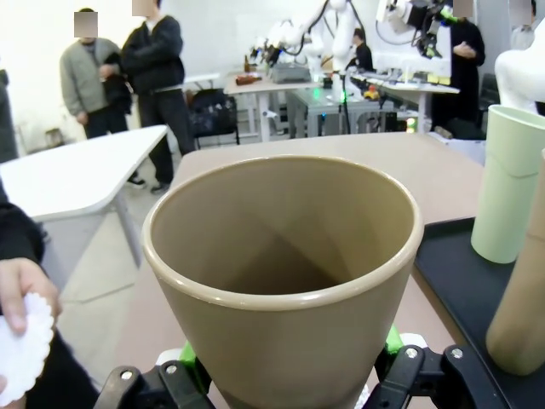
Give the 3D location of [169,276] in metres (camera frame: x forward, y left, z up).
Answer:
(0.067, 0.024, -0.015)

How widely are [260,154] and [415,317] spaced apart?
0.444 m

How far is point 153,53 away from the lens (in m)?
1.828

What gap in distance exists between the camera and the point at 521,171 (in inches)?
8.63

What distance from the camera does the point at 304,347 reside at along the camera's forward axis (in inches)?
2.62

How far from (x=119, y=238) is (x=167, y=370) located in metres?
2.056

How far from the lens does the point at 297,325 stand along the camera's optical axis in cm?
6.2

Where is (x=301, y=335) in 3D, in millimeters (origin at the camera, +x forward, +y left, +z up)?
(64, -6, -27)

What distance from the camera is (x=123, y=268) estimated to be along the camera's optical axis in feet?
5.264

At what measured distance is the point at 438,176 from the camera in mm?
477

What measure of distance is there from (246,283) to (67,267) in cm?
197.6

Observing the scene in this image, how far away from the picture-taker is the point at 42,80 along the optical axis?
351.9 cm

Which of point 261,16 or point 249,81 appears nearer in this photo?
point 249,81

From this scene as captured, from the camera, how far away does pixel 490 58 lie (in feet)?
8.494

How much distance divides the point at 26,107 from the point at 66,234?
3366mm

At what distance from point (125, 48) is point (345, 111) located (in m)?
1.588

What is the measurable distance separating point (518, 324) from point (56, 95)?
5285 mm

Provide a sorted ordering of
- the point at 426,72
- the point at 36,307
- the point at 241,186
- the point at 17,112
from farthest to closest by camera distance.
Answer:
the point at 17,112
the point at 426,72
the point at 36,307
the point at 241,186

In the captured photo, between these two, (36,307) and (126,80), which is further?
(126,80)

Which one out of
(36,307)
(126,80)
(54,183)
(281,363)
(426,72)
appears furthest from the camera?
(126,80)

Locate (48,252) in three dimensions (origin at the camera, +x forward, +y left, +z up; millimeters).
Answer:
(1755, 1551, -299)

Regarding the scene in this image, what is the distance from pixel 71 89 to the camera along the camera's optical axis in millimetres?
1778

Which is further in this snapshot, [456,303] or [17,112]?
[17,112]
